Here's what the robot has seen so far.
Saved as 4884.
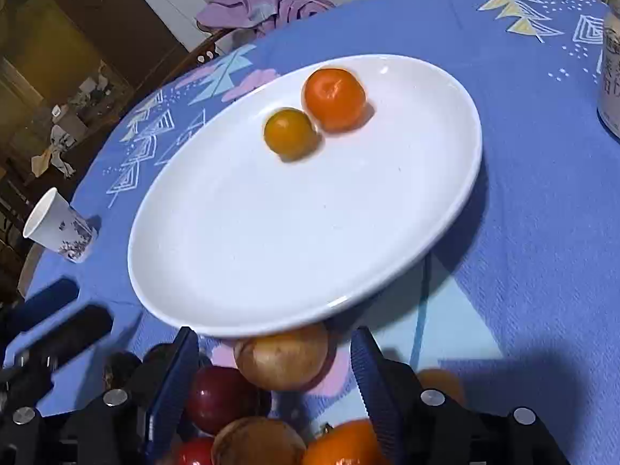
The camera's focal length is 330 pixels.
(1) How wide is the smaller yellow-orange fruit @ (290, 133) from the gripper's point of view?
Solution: 0.036 m
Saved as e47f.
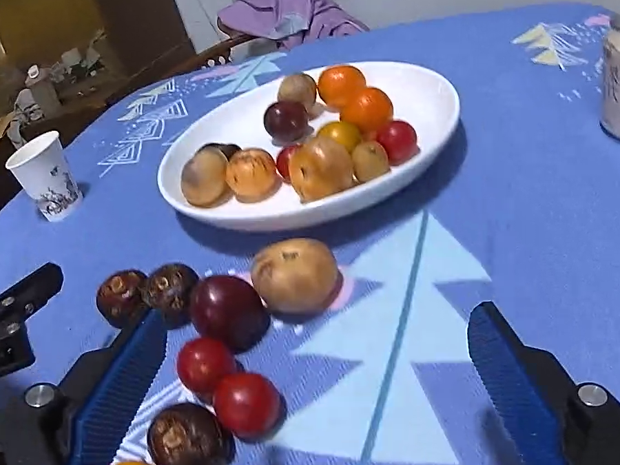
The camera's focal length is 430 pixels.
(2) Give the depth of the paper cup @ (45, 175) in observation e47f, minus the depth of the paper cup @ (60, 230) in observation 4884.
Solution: 0.054 m
